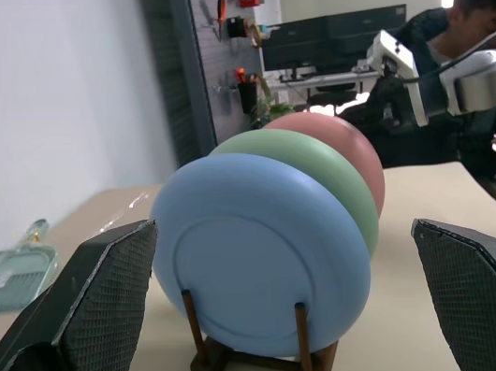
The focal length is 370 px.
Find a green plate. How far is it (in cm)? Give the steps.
Location: (295, 149)
Edge pixels: (243, 133), (377, 217)
Size in pixels = sqrt((377 - 243)^2 + (217 - 133)^2) = 158 px
Actual size ≈ 13.7 cm
Distance = focal length * actual size / size in pixels = 370 * 13.7 / 158 = 32.1 cm
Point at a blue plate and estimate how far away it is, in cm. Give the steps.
Location: (255, 237)
Edge pixels: (167, 182), (349, 327)
Size in pixels = sqrt((349 - 167)^2 + (327 - 182)^2) = 233 px
Actual size ≈ 17.5 cm
Distance = focal length * actual size / size in pixels = 370 * 17.5 / 233 = 27.8 cm
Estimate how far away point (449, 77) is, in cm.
39.5
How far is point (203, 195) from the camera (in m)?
0.26
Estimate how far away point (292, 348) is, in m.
0.29
